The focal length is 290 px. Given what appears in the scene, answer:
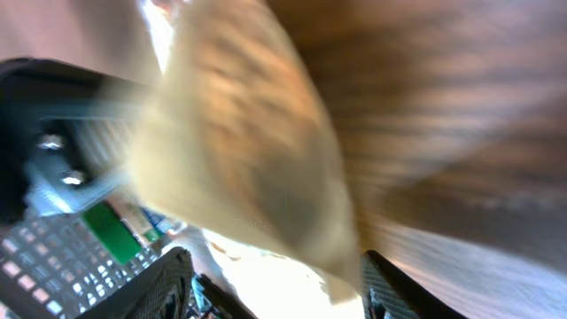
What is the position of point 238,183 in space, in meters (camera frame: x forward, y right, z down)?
(0.095, -0.014, 0.008)

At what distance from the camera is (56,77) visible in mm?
122

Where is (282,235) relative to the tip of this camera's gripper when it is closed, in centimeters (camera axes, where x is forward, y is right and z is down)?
(0.2, 0.1, -0.9)

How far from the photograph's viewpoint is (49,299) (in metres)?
0.55

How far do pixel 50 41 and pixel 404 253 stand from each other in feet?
1.47

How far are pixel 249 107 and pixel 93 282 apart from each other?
69.0 cm

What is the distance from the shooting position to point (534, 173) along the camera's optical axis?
60 mm

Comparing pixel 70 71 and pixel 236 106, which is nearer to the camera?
pixel 236 106

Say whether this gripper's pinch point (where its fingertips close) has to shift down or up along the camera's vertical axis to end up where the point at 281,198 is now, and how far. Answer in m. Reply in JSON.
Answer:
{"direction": "up", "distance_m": 0.022}

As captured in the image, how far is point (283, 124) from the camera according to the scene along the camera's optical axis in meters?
0.09

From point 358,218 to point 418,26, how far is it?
73 millimetres

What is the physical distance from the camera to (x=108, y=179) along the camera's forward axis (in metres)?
0.14

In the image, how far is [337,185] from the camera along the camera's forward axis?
0.10 metres

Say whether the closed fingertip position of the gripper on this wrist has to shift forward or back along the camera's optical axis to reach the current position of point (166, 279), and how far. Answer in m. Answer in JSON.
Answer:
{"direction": "back", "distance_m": 0.020}

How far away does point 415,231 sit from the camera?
0.09 m

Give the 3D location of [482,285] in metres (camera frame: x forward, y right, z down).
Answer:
(0.087, 0.062, 0.039)

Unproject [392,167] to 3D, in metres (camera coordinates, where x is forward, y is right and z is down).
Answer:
(0.086, 0.033, 0.003)

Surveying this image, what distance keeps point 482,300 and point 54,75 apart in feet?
0.60

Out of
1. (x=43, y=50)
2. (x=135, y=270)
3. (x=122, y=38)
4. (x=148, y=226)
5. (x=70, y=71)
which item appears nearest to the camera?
(x=70, y=71)

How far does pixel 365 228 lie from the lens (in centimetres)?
11.3

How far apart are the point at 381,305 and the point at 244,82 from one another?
0.245ft

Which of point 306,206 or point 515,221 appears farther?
point 306,206

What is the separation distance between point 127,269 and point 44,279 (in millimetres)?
145

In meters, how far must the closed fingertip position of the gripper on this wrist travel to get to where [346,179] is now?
0.04

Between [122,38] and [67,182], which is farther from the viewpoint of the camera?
[122,38]

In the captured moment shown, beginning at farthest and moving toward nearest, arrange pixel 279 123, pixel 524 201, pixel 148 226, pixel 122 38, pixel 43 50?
pixel 43 50 → pixel 148 226 → pixel 122 38 → pixel 279 123 → pixel 524 201

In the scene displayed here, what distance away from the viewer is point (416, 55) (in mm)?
64
